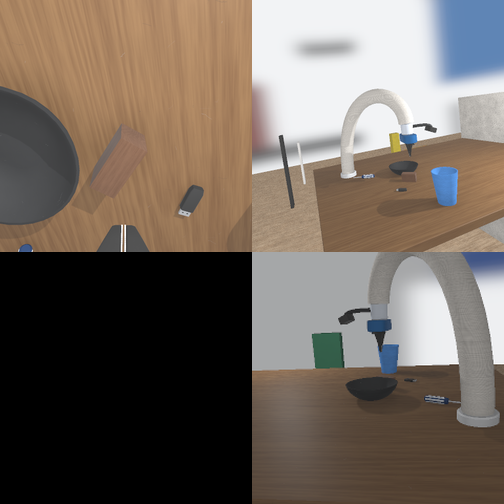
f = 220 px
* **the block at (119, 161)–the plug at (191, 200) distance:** 0.116 meters.
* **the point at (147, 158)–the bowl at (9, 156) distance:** 0.160 meters.
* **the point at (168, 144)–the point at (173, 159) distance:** 0.021 meters.
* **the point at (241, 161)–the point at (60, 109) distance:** 0.213 meters.
